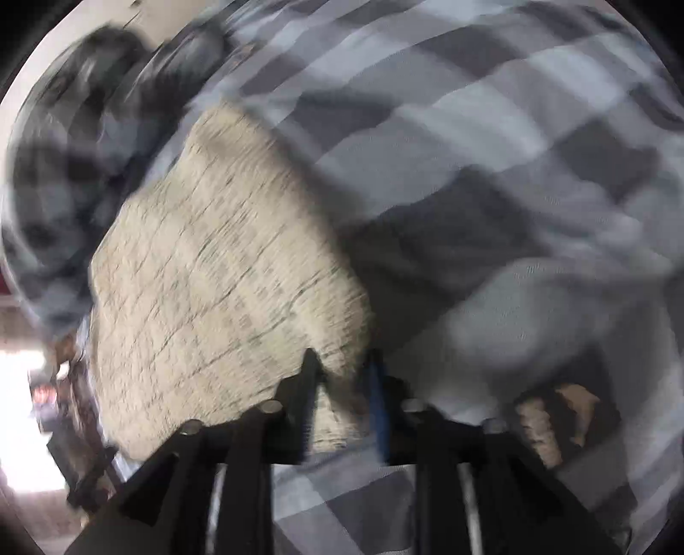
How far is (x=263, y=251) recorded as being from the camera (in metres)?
0.147

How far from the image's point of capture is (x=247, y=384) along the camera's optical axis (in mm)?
153

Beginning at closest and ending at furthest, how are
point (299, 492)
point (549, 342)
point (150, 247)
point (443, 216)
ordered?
point (549, 342) < point (443, 216) < point (299, 492) < point (150, 247)

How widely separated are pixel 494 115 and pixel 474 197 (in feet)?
0.246

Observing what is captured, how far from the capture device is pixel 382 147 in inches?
6.55

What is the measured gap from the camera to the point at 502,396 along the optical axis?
0.124 m

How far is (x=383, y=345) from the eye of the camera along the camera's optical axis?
0.515 ft

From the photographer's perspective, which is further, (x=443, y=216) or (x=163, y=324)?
(x=163, y=324)

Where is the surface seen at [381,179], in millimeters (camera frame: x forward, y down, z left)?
(165, -76, -26)

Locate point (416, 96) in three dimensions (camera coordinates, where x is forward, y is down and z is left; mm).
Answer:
(159, -153, -58)

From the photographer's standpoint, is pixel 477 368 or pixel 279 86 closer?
pixel 477 368

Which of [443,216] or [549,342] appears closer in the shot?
[549,342]

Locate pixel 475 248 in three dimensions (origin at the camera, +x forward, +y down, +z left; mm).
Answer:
(139, -25, -77)

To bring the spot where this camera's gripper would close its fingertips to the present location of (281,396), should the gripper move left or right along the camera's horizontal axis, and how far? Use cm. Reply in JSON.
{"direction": "left", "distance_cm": 2.3}

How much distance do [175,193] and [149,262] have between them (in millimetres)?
71

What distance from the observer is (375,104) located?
0.564 ft

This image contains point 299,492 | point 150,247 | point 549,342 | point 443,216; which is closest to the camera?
point 549,342

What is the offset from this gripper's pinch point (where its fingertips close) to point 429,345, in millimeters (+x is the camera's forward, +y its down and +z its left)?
(17, -5, -49)

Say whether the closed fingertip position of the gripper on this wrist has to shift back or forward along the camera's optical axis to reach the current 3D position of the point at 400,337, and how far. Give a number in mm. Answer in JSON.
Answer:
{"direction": "forward", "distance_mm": 24}

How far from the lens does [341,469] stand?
0.162 m

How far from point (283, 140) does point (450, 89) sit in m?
0.150

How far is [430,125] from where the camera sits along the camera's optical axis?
0.153 metres

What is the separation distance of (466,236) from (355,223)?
0.236ft

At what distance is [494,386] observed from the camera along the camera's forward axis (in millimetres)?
126

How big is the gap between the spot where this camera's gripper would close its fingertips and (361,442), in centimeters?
7.2

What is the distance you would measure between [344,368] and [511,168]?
159 millimetres
